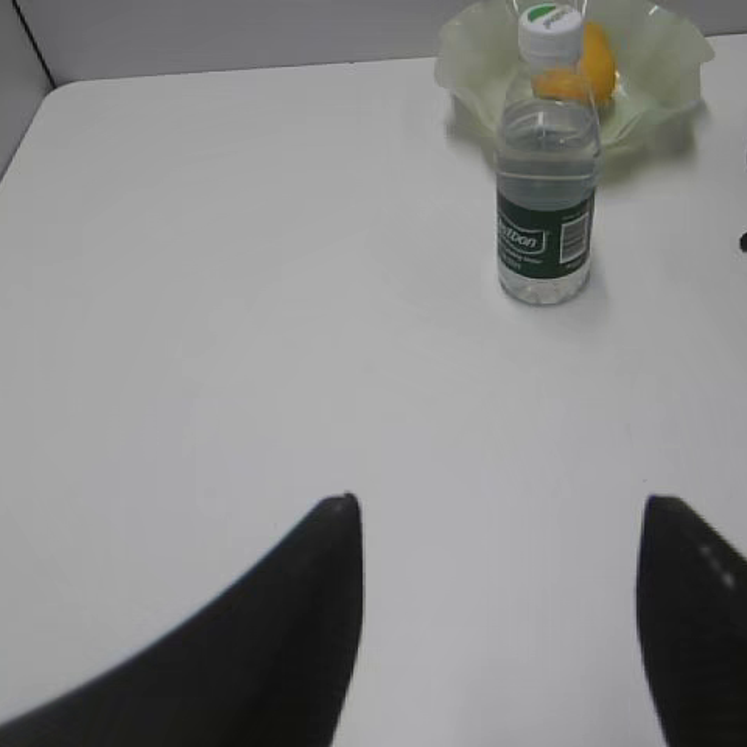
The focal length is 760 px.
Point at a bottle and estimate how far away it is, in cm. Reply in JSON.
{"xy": [548, 148], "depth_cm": 40.1}
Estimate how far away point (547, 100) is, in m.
0.39
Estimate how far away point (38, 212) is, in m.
0.55
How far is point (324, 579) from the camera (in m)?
0.10
